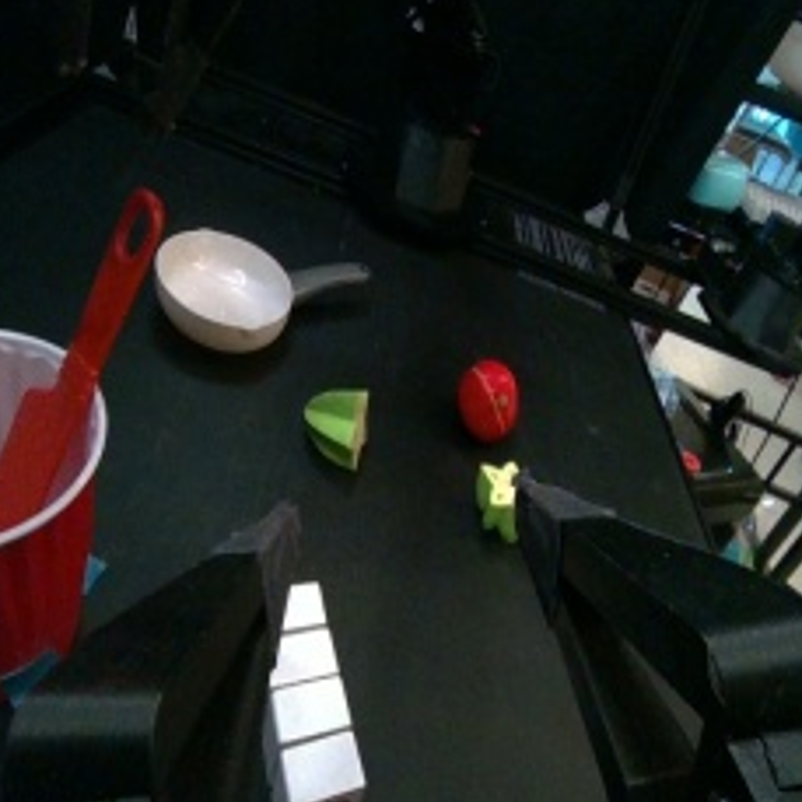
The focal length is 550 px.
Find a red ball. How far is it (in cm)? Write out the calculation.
Pixel: (488, 390)
Opposite edges: (460, 401), (516, 401)
Apparent size = 516 - 460 = 56 px
Actual size ≈ 5.0 cm
Distance = focal length · actual size / apparent size = 550 · 5.0 / 56 = 49.1 cm
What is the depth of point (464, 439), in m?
0.51
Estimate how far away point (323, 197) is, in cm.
71.0
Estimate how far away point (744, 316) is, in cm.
81.3
